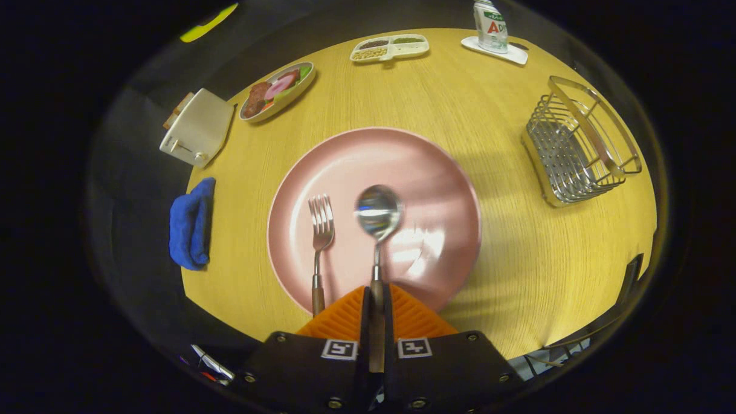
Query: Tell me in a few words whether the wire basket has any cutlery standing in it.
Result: No, it's empty.
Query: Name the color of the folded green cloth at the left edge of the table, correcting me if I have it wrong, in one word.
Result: Blue
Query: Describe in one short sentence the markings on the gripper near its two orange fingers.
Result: There are square black-and-white tag markers on the gripper.
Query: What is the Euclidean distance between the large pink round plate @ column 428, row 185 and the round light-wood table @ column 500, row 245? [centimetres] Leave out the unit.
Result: 8.8
